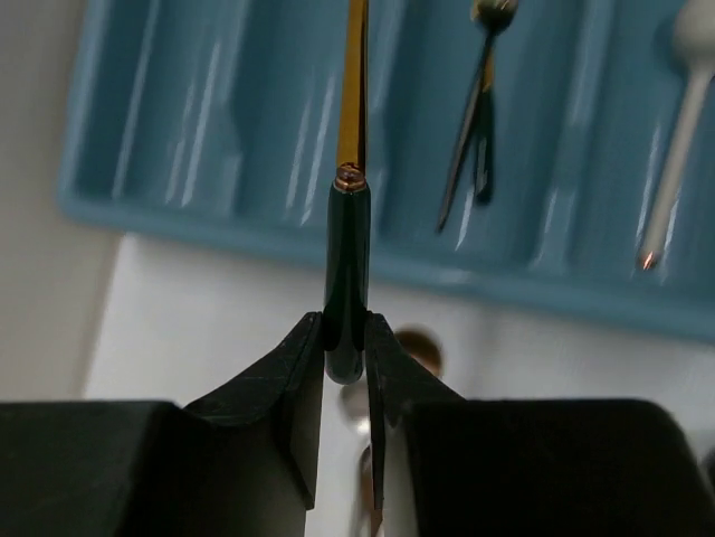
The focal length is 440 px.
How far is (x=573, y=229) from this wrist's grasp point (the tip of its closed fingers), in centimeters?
17.8

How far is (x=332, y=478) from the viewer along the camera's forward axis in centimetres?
34.8

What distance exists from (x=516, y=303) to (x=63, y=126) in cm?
39.8

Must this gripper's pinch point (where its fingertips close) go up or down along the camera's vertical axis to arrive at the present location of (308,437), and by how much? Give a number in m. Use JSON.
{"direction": "down", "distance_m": 0.020}

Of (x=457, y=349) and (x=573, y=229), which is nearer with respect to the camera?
(x=573, y=229)

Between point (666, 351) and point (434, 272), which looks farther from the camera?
point (666, 351)

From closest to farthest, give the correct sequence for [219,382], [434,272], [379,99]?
[434,272] < [379,99] < [219,382]

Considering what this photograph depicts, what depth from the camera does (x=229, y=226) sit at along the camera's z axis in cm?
29.9

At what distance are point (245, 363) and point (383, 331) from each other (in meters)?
0.288

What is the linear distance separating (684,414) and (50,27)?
0.545m

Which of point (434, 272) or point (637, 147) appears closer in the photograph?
point (434, 272)

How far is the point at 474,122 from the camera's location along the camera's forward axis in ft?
1.037

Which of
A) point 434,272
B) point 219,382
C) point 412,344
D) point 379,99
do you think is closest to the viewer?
point 434,272

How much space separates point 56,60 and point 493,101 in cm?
35.6

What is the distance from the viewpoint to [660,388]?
0.920 ft

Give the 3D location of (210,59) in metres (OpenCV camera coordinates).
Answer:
(-0.137, -0.196, 0.396)

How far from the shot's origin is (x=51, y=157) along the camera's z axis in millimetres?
372

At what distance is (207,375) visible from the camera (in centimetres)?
39.5

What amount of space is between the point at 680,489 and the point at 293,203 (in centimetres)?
34.1

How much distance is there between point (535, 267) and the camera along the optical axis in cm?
25.4

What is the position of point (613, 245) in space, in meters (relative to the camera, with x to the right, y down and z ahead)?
(0.164, -0.019, 0.281)

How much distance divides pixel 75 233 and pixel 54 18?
17.9 cm

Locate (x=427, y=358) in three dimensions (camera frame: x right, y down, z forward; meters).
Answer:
(0.050, 0.063, 0.330)

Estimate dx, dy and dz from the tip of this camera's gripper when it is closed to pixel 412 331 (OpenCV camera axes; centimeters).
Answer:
(4.6, 2.7, 18.6)

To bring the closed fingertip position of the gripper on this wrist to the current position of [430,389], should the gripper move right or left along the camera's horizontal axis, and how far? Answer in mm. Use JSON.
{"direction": "right", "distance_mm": 19}

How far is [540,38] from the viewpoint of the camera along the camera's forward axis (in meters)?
0.310

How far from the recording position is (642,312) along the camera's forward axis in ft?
0.681
